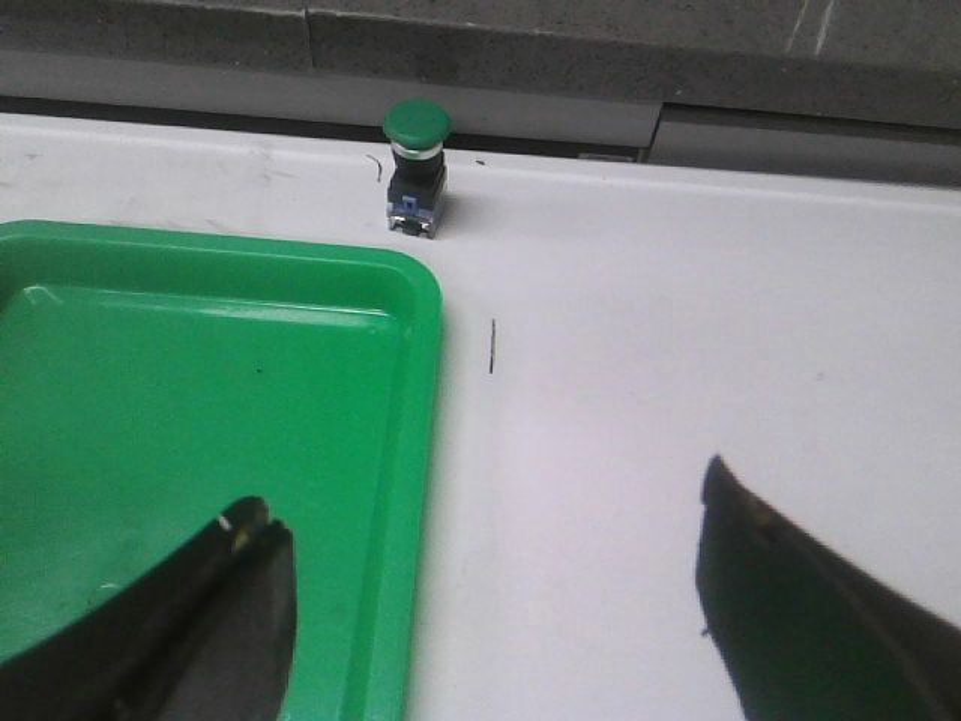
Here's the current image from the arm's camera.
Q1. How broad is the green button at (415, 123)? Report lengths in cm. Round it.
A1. 4 cm

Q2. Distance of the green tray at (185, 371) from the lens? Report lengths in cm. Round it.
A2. 39 cm

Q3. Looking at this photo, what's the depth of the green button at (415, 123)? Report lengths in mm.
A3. 414 mm

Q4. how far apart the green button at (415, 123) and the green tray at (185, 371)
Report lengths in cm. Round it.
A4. 18 cm

